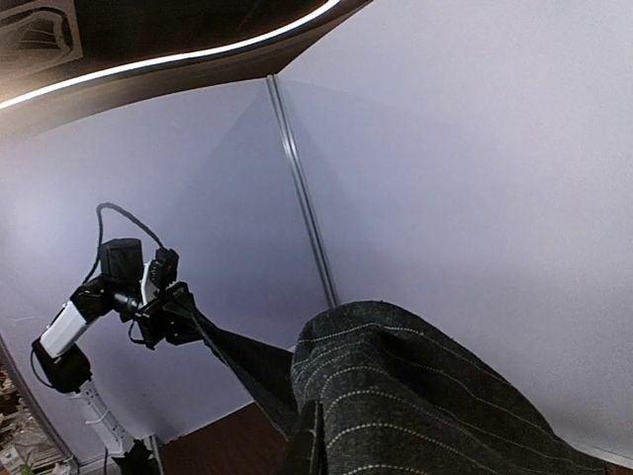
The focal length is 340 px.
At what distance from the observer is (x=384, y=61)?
24.70 inches

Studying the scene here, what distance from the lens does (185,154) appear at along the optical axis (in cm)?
86.3

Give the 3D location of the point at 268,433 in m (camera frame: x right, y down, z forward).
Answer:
(-0.141, 0.530, 0.783)

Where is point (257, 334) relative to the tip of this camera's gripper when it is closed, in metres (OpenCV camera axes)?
(-0.200, 0.255, 0.912)

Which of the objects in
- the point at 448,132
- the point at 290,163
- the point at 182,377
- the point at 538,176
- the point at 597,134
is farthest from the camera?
the point at 290,163

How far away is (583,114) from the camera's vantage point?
351 mm

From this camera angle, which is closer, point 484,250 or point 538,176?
point 538,176

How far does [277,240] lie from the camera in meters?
1.030

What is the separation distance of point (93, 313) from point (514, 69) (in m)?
0.772

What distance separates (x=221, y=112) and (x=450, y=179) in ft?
2.199

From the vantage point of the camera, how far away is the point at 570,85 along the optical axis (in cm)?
35.1

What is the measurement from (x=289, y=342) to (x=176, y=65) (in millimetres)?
2635

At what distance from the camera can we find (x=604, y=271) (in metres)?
0.387

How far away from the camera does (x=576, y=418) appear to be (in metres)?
0.463

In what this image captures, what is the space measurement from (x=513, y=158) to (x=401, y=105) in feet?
0.859

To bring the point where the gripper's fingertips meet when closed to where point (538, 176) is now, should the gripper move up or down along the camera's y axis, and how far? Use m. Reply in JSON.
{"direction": "up", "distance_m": 0.147}

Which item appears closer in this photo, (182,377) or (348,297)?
(182,377)

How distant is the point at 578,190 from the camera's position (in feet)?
1.299

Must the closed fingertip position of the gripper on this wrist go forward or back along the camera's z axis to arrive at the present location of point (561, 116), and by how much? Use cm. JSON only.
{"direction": "forward", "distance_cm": 28.9}

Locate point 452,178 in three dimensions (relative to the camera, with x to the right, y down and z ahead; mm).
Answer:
(248, -107, 596)

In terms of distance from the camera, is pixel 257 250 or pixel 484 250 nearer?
pixel 484 250

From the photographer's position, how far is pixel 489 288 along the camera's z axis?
1.959ft

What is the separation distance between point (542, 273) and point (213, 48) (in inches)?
124.40

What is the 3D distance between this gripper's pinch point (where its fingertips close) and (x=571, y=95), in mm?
508

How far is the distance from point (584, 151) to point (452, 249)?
1.108 ft

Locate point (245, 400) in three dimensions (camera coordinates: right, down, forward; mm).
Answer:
(-243, 528, 971)

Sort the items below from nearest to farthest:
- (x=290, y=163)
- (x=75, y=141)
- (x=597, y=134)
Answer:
(x=597, y=134) < (x=75, y=141) < (x=290, y=163)
